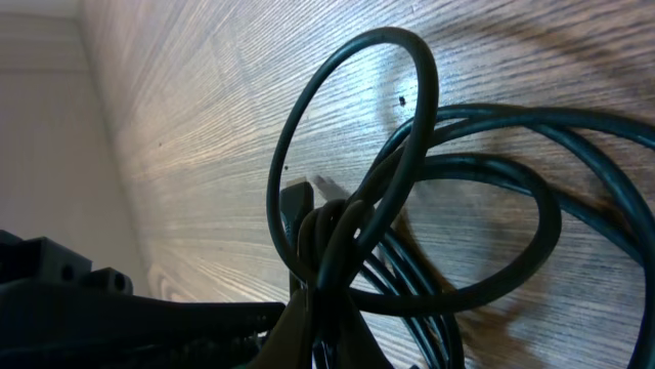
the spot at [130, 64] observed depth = 48.1 cm
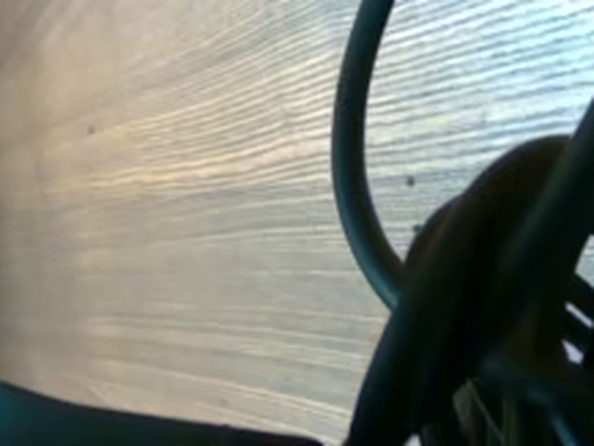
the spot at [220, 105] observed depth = 36.2 cm
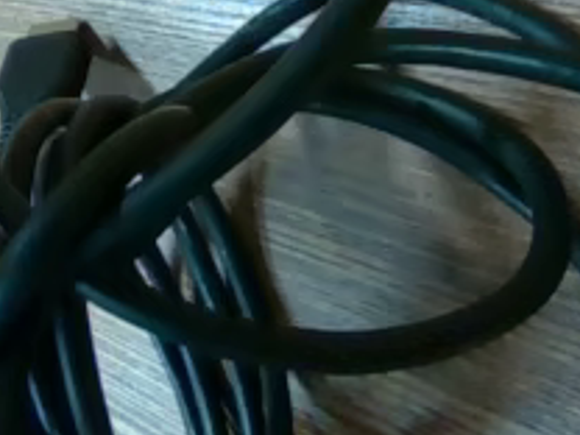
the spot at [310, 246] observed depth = 19.4 cm
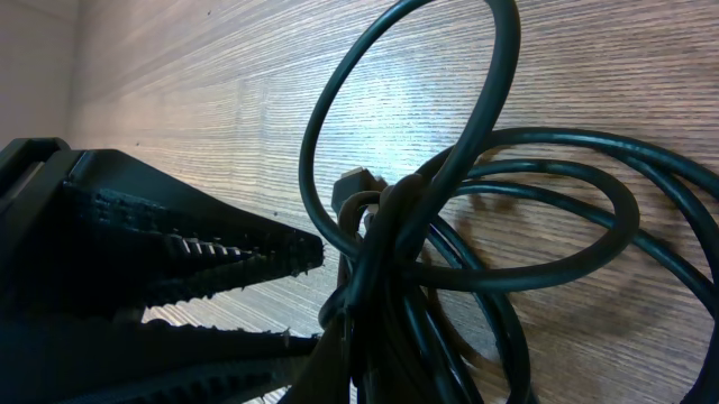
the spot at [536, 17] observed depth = 15.8 cm
